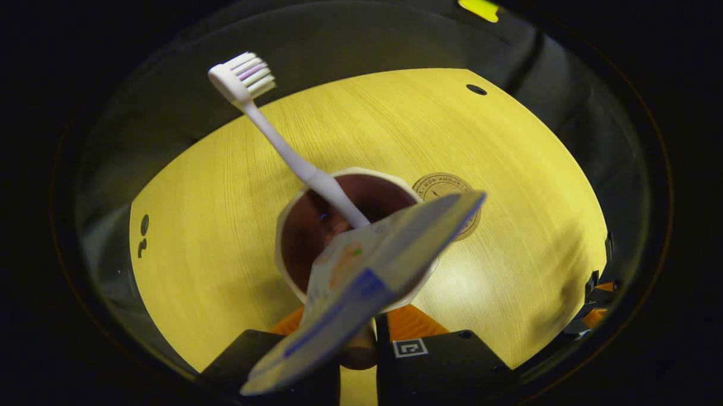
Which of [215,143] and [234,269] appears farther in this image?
[215,143]

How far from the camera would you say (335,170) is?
9.05 inches

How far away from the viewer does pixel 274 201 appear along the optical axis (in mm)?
217

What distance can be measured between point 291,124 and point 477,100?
1.209 ft

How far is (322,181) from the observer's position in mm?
92

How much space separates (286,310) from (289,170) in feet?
0.65

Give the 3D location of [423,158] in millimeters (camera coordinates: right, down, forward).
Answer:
(81, -66, 233)

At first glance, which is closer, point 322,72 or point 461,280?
point 461,280

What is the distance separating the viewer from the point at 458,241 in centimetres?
19.3

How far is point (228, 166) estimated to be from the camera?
0.790 feet

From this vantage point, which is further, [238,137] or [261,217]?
[238,137]

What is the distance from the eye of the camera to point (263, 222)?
0.21 m

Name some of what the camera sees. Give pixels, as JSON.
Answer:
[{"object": "toothpaste", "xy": [361, 275]}, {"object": "toothbrush", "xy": [290, 150]}]

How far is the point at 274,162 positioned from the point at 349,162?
104 mm

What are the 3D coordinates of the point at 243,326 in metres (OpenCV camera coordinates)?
(-0.149, 0.174, 0.155)

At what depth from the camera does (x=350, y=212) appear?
4.03 inches

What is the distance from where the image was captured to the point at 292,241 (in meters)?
0.09

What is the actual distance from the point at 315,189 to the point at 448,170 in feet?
0.64
